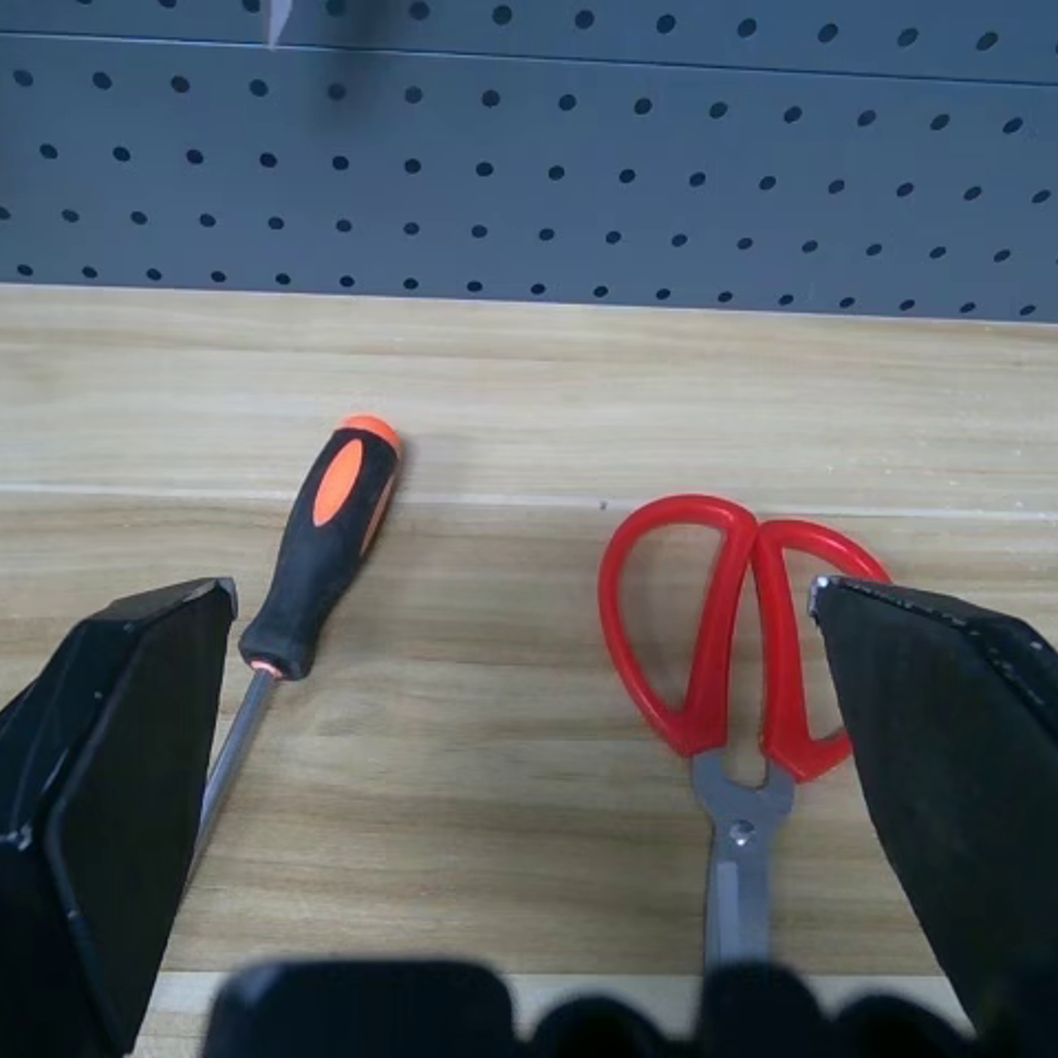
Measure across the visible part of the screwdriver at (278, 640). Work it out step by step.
Real size ≈ 2.0 cm
Edge pixels: (247, 627), (314, 656)
Apparent size = √((314 − 247)² + (656 − 627)²) = 73 px
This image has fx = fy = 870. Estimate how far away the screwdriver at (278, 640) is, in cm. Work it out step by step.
Distance = focal length × real size ÷ apparent size = 870 × 2.0 ÷ 73 = 23.8 cm
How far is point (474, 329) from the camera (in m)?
0.320
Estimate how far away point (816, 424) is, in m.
0.297
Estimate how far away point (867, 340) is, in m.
0.323
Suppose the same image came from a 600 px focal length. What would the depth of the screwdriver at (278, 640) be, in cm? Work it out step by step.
Distance = focal length × real size ÷ apparent size = 600 × 2.0 ÷ 73 = 16.4 cm
